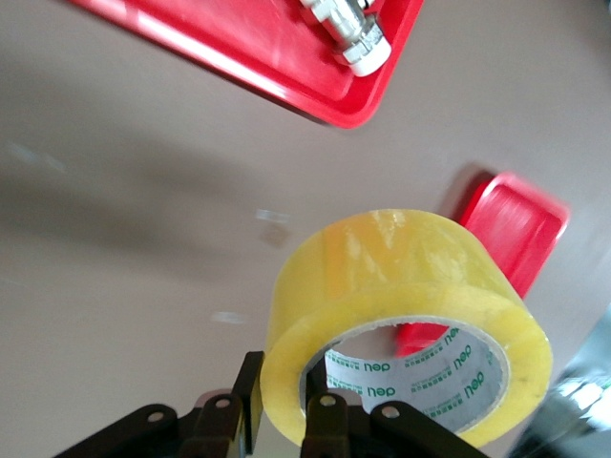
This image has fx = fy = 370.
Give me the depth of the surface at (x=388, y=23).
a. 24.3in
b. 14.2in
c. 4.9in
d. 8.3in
b. 14.2in
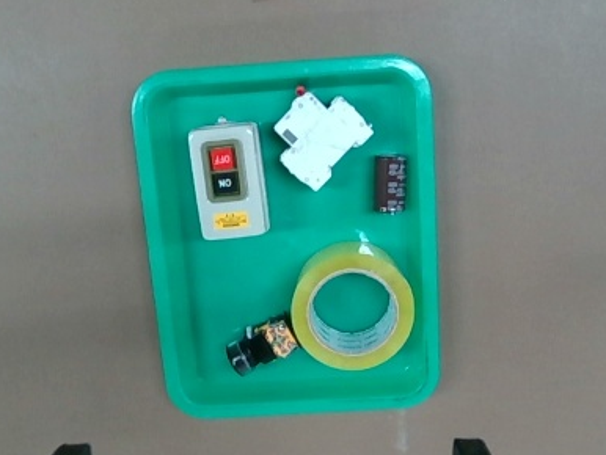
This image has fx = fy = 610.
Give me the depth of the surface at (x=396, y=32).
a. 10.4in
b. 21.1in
b. 21.1in
